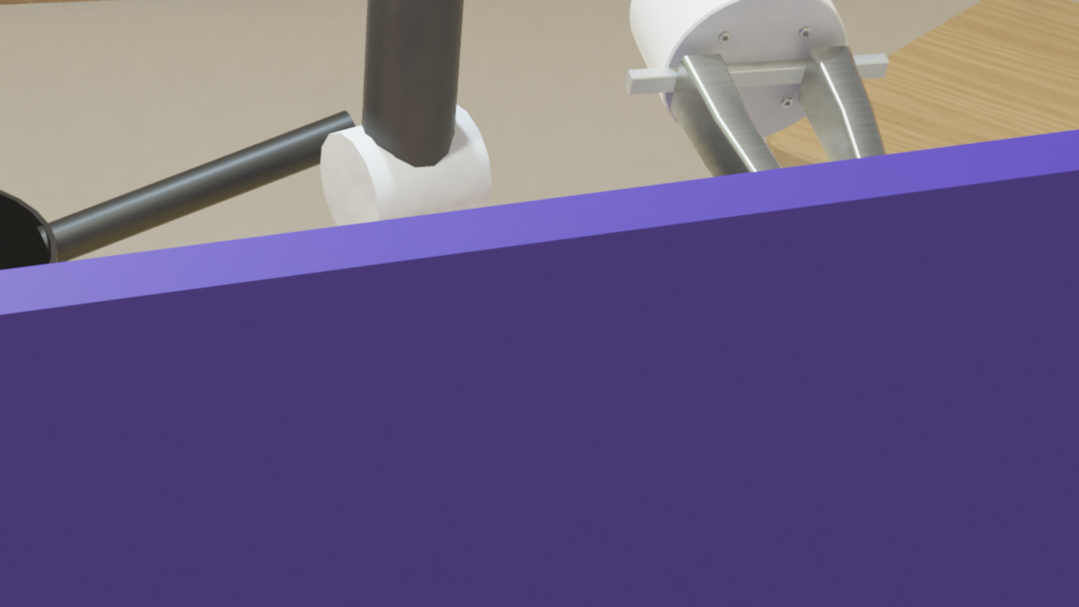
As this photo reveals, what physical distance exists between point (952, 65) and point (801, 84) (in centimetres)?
140.8

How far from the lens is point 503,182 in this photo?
3333 mm

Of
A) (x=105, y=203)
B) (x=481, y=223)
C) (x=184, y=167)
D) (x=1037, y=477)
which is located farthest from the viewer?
(x=184, y=167)

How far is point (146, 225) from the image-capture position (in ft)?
4.81

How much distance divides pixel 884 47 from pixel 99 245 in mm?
2317

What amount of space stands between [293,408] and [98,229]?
818 mm

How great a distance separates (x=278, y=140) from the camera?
1.49 m

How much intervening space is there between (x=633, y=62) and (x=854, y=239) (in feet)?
9.70

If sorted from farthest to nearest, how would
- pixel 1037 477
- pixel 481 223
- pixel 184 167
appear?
pixel 184 167 > pixel 1037 477 > pixel 481 223

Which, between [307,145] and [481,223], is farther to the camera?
[307,145]

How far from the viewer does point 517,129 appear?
11.331 ft

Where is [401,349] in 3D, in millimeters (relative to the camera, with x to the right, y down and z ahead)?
(-32, 11, 657)

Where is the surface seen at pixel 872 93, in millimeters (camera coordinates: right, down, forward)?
(289, -182, 2484)

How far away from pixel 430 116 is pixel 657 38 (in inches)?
8.12

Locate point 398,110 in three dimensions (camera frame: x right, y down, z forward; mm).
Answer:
(-65, -89, 1321)

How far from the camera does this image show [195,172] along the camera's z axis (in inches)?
57.99

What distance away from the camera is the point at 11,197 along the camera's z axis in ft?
4.86

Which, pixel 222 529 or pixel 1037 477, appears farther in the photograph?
pixel 1037 477

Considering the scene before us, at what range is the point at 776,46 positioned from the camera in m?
1.15

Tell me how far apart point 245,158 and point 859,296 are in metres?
0.83

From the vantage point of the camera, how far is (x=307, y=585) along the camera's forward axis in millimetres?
682

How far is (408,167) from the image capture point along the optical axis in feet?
4.39

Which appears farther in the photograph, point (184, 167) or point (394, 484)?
point (184, 167)
